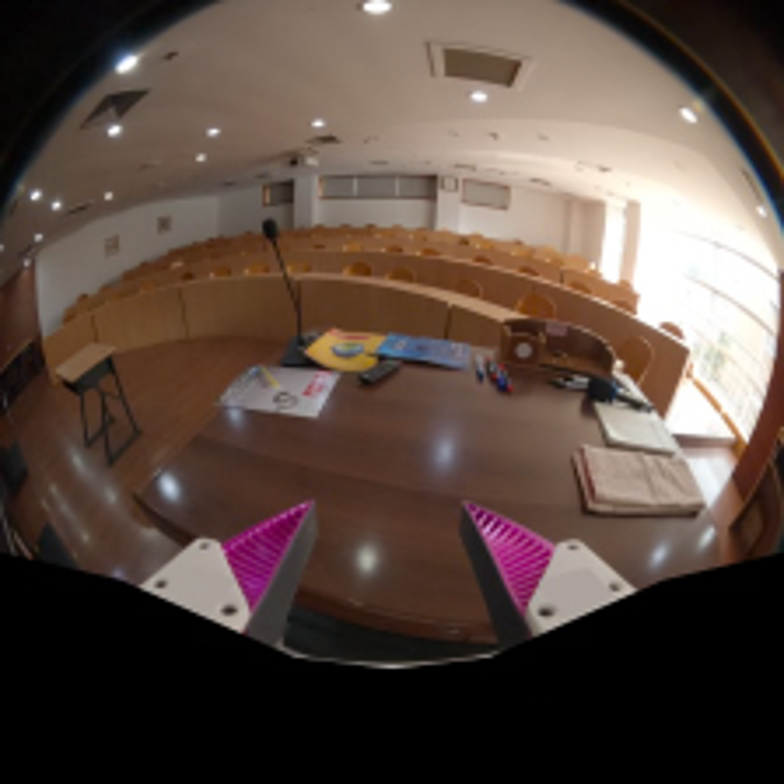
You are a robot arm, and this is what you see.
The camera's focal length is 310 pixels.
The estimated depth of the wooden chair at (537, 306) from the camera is 102.0 in.
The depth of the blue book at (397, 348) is 37.8 in.
